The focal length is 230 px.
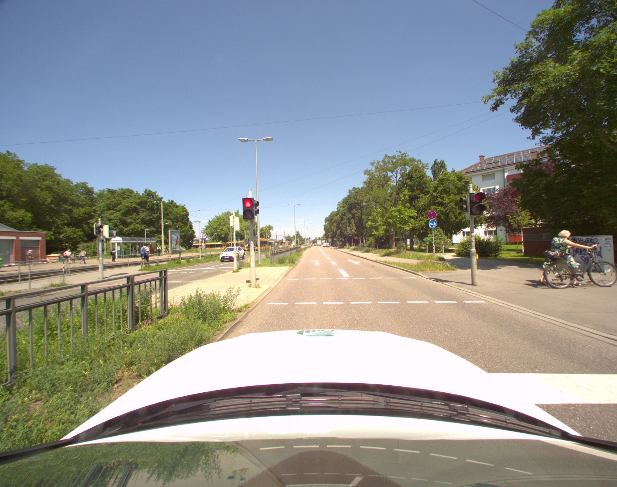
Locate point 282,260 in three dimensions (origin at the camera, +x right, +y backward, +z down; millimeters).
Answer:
(-2031, -15604, 1257)

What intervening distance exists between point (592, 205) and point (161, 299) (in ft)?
53.2

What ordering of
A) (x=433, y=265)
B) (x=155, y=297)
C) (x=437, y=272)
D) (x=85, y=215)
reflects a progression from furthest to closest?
(x=85, y=215), (x=433, y=265), (x=437, y=272), (x=155, y=297)

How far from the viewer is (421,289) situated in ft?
24.1

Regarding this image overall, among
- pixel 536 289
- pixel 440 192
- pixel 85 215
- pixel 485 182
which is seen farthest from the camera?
pixel 85 215

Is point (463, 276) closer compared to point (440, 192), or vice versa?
point (463, 276)

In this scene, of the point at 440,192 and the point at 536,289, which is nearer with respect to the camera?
the point at 536,289

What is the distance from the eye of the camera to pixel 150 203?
55785 millimetres

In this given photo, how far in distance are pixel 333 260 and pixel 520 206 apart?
1286cm

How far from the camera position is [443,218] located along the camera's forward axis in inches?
1067

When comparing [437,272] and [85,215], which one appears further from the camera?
[85,215]

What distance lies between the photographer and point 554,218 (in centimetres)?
1177

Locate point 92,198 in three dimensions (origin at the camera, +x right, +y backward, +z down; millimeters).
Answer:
(-63710, -66572, -12453)

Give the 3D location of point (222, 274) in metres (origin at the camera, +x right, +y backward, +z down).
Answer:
(-4.63, -11.89, 1.66)

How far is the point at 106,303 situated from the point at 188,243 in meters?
74.9

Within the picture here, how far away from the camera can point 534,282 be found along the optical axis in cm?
726

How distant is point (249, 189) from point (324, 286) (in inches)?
165

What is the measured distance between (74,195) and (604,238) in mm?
94664

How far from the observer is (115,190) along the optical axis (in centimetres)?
5407

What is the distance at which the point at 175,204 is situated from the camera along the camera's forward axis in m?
74.2

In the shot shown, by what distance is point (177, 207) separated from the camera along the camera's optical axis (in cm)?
7549

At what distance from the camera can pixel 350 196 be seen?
62802 mm

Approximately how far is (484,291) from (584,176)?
28.8 ft
